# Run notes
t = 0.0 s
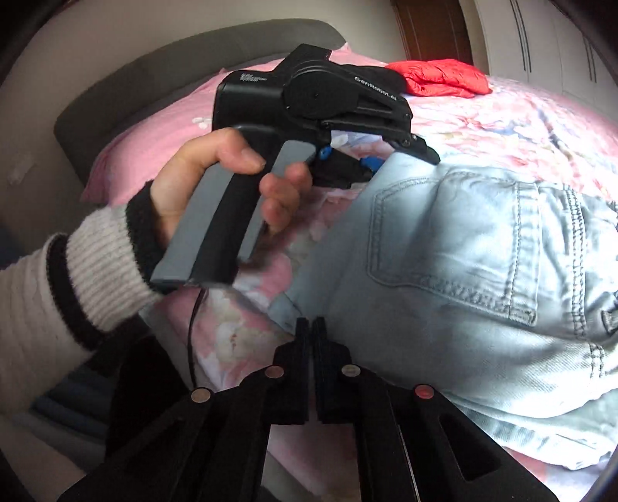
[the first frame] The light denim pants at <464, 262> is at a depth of 4.0 inches.
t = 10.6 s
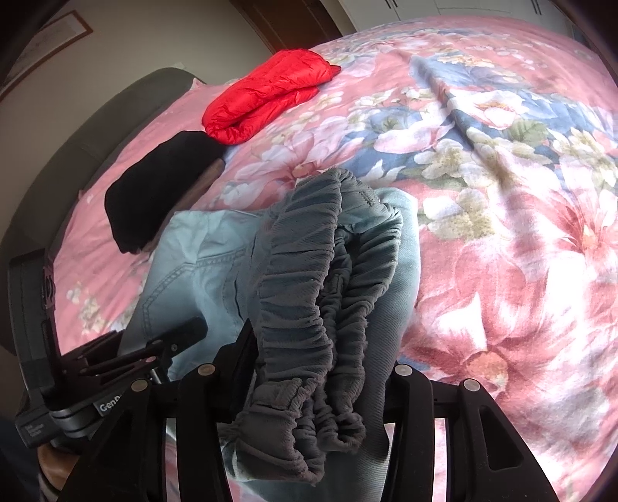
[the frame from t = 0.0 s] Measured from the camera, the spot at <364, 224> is 5.4 inches away.
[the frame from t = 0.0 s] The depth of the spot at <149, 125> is 18.6 inches.
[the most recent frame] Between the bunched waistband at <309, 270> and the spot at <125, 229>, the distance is 15.0 inches.
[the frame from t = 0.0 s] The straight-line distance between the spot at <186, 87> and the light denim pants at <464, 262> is 38.9 inches.
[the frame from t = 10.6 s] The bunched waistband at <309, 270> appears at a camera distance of 3.5 inches.
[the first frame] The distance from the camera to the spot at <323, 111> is 4.8 inches.
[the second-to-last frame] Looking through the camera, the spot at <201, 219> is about 4.0 inches away.
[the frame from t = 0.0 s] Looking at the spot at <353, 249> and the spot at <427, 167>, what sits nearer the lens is the spot at <353, 249>.
